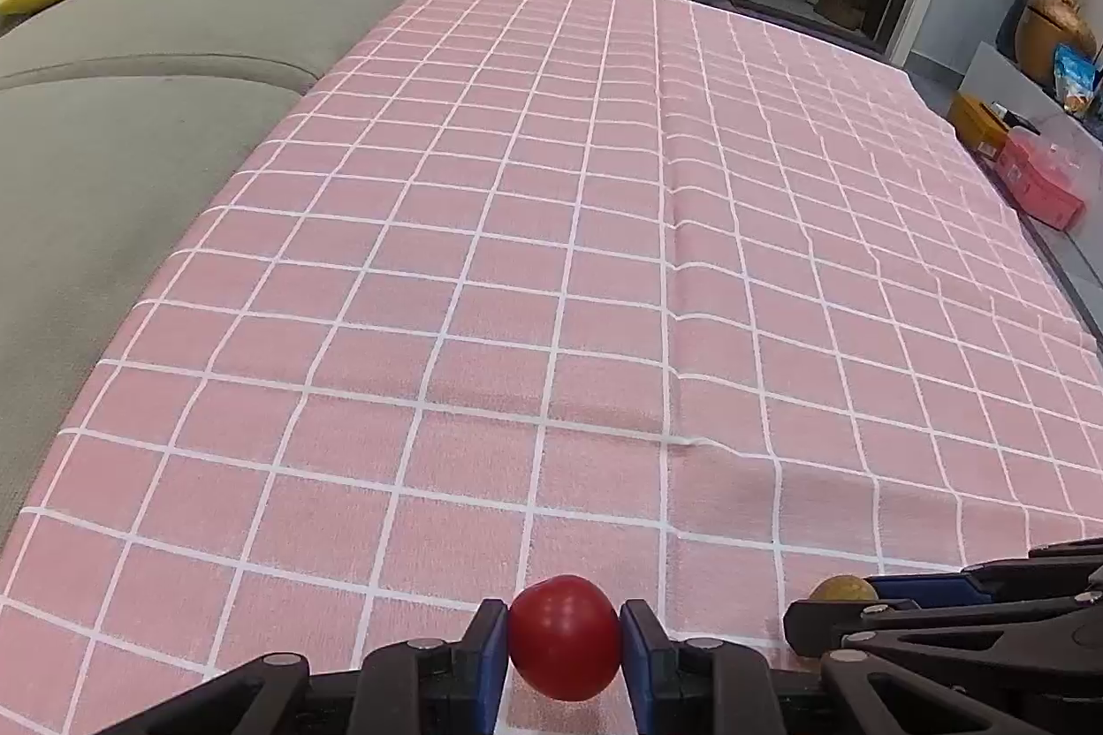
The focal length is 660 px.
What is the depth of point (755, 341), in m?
0.301
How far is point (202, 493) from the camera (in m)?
0.215
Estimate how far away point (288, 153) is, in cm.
35.0
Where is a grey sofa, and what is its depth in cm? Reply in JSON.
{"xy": [39, 242], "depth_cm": 28.4}
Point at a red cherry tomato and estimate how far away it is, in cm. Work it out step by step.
Position in the image: (565, 650)
Edge pixels: (565, 575), (565, 701)
Span in the image = 701 − 575 = 126 px
Real span ≈ 2.8 cm
Distance from the camera = focal length × real span / span in the image = 660 × 2.8 / 126 = 14.7 cm
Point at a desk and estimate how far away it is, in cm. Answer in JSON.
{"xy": [657, 268], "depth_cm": 32.1}
